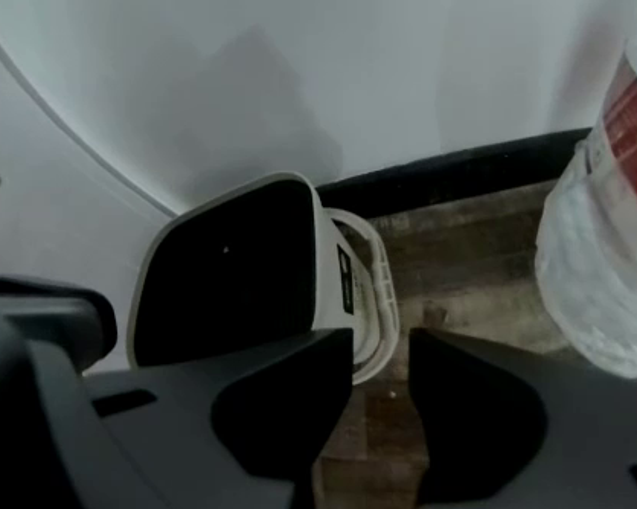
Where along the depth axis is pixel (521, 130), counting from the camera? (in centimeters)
17.8 cm.
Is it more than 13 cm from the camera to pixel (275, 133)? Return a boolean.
True
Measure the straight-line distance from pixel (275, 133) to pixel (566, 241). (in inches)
13.6 in.
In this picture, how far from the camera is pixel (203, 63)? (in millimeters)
175 mm.
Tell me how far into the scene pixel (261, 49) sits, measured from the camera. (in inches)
6.3 in.
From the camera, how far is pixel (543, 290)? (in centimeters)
19.4 cm.
